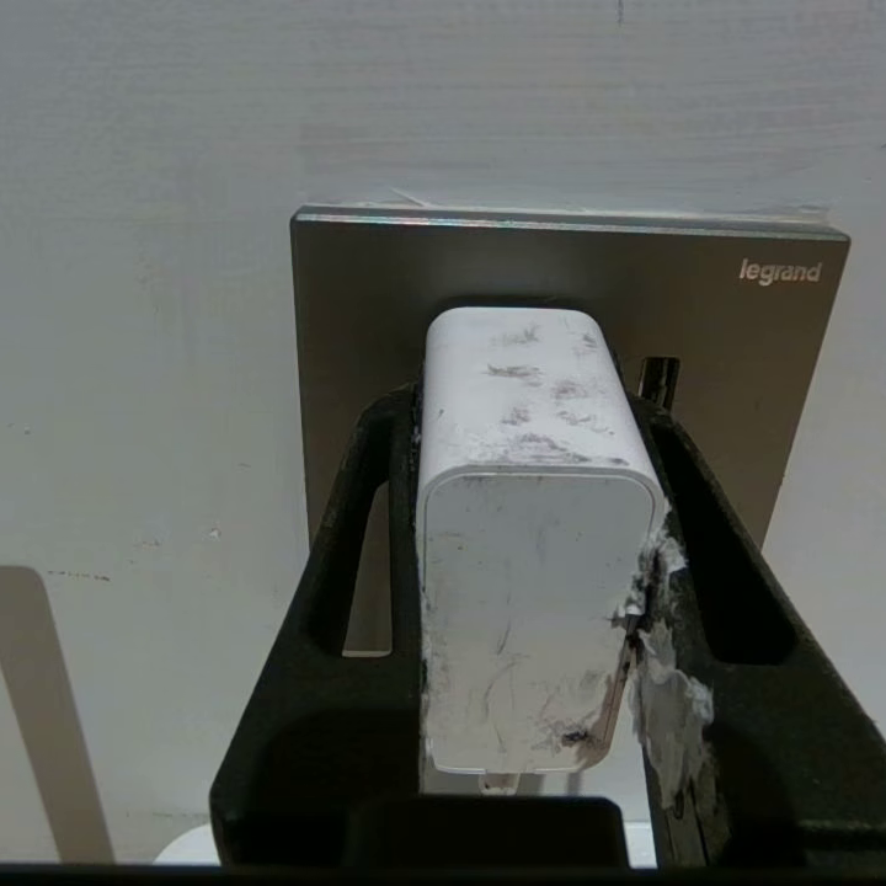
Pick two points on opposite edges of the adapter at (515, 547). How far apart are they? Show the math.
Actual span ≈ 2.5 cm
Edge pixels: (416, 542), (643, 554)
Span in pixels = √((643 - 416)² + (554 - 542)²) = 227 px
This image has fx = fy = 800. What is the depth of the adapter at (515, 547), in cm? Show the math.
Distance from the camera = focal length · actual span / span in pixels = 800 · 2.5 / 227 = 8.8 cm
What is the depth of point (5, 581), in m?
0.164
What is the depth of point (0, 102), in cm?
11.7
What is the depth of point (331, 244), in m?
0.115
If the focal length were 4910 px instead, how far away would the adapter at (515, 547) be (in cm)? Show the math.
Distance from the camera = focal length · actual span / span in pixels = 4910 · 2.5 / 227 = 54.1 cm
